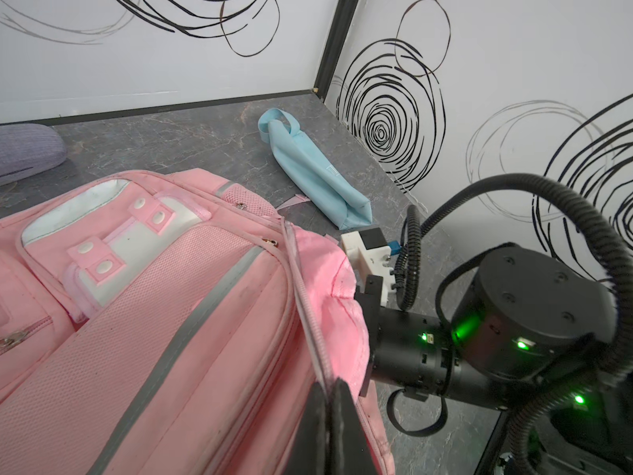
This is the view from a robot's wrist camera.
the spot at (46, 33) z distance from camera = 379 mm
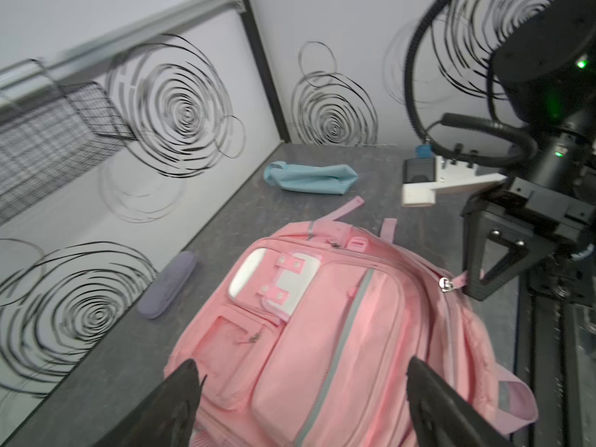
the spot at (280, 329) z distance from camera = 361 mm
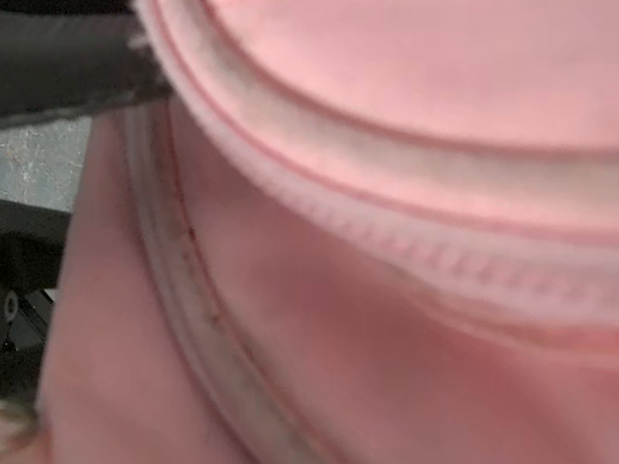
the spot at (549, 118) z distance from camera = 53 mm
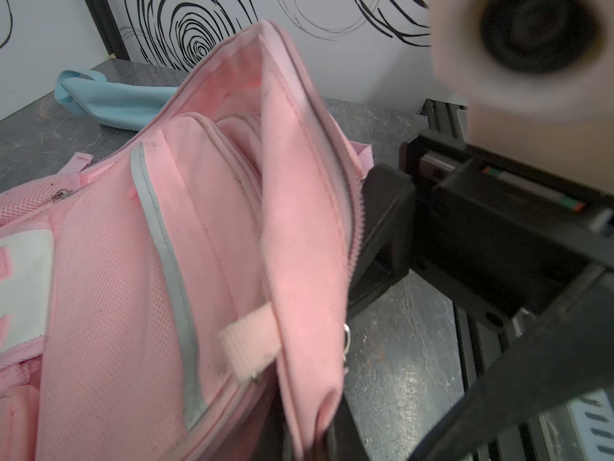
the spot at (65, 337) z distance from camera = 147 mm
